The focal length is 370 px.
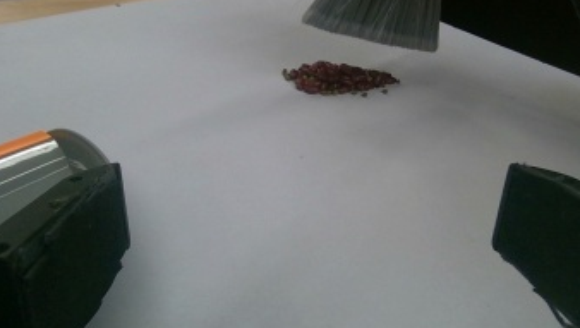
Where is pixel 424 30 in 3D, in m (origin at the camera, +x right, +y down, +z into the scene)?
(0.116, -0.115, 0.329)

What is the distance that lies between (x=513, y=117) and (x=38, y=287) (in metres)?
0.427

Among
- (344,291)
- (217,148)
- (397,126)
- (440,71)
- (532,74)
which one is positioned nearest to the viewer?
(344,291)

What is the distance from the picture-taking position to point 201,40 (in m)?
0.376

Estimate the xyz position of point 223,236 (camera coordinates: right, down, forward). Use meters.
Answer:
(-0.036, 0.040, 0.202)

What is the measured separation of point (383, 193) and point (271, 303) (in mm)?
116

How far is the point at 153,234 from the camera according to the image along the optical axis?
19.3 cm

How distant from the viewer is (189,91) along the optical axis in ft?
0.992

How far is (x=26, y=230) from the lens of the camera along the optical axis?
5.9cm

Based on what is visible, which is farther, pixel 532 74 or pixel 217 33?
pixel 532 74

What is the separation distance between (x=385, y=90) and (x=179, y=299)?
0.283 meters

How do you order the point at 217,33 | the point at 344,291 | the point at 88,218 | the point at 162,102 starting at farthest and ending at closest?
the point at 217,33, the point at 162,102, the point at 344,291, the point at 88,218

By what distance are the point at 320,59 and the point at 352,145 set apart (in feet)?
0.469

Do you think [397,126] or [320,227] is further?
[397,126]

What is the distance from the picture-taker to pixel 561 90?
0.469 meters

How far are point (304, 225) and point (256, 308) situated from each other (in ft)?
0.198

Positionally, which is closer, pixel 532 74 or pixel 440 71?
pixel 440 71

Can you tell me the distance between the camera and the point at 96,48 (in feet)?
1.062

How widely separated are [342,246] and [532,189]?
0.457ft

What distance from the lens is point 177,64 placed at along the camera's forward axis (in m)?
0.331

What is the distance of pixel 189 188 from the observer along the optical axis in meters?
0.224

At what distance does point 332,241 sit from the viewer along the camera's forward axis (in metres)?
0.216

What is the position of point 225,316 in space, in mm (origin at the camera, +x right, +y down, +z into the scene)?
(-30, 70, 169)
